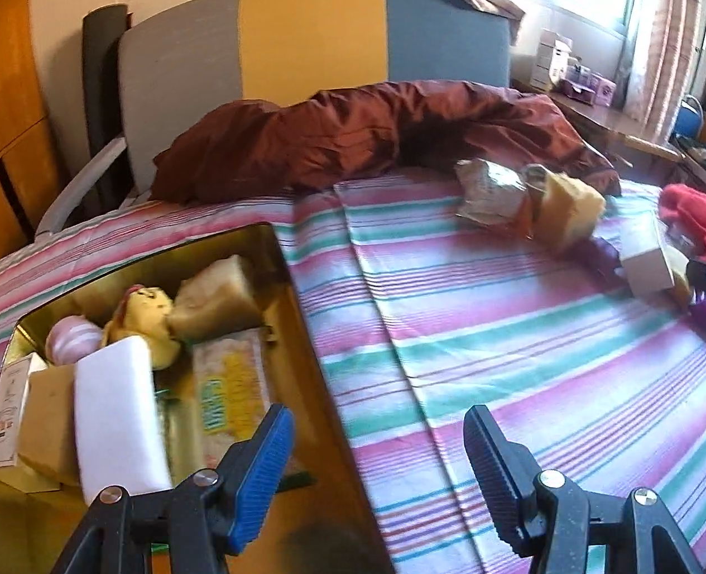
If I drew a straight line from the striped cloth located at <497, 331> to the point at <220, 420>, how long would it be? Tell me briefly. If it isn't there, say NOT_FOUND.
Straight line: 204 millimetres.
